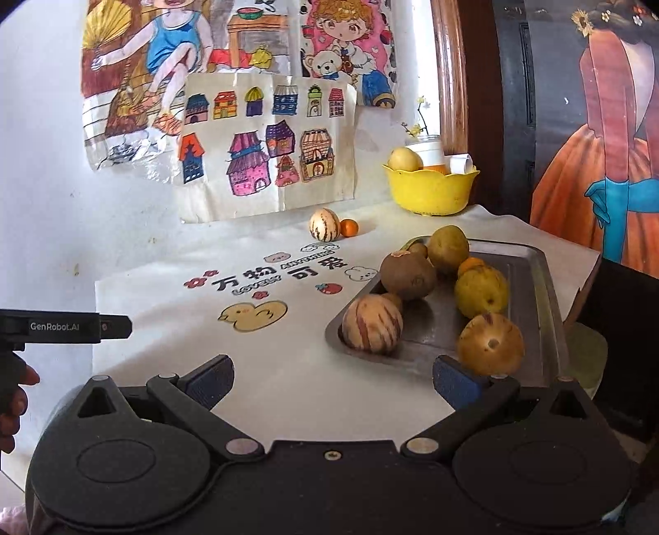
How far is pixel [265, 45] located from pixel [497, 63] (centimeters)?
About 63.8 cm apart.
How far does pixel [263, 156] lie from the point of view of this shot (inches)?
Roughly 19.8 in from the viewpoint.
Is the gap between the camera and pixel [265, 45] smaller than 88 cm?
yes
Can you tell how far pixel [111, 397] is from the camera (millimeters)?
About 61 mm.
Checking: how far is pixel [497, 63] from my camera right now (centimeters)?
The depth is 60.4 cm.
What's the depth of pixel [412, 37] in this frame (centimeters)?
Somewhere near 57.5 cm.
